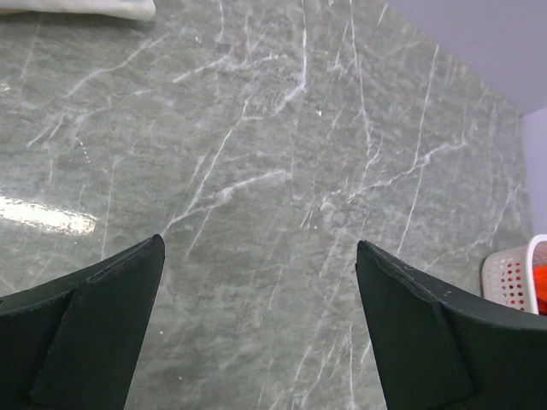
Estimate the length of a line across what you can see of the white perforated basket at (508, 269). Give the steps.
True size ≈ 8.0 cm
Edge pixels: (484, 264), (532, 273)
Size in the image = √((532 - 484)² + (273 - 264)²) = 49 px
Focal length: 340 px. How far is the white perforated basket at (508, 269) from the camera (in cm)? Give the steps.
Depth = focal length × true size / size in the image = 340 × 8.0 / 49 = 55.5 cm
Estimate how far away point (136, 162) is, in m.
0.32
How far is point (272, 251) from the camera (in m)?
0.37
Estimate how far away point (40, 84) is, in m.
0.29
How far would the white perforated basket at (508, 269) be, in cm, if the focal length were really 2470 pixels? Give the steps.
Depth = focal length × true size / size in the image = 2470 × 8.0 / 49 = 403.3 cm
